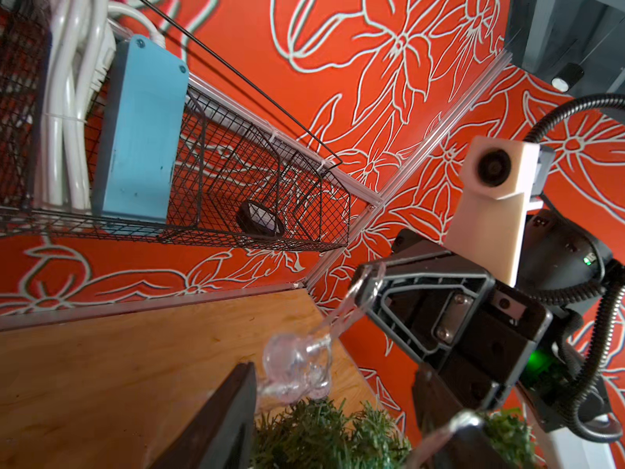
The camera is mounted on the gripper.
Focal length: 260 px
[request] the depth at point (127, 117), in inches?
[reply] Around 9.2 in.
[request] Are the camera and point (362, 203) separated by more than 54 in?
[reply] No.
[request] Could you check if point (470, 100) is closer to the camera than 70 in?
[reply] Yes.
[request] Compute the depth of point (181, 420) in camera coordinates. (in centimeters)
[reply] Around 43.7 cm.
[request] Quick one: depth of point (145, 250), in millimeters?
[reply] Around 482 mm.
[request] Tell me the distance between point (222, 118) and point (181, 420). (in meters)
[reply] Around 0.429 m.
